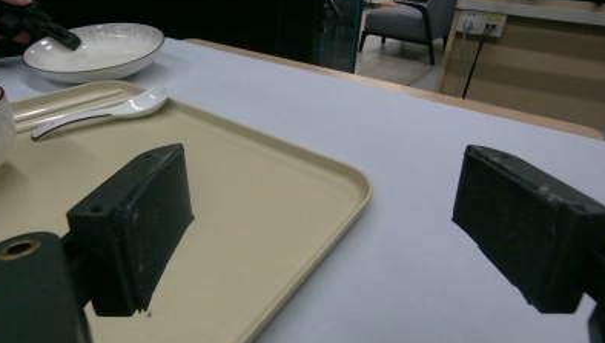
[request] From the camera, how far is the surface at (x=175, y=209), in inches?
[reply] 3.5 in.
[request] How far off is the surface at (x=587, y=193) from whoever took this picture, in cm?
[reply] 26.7 cm.
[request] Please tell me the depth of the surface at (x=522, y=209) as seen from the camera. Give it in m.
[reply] 0.079 m.
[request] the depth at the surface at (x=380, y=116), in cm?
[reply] 39.2 cm.
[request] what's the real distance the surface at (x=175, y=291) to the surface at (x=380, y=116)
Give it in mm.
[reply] 296 mm.
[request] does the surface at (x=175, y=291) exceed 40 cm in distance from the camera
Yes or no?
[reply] No.
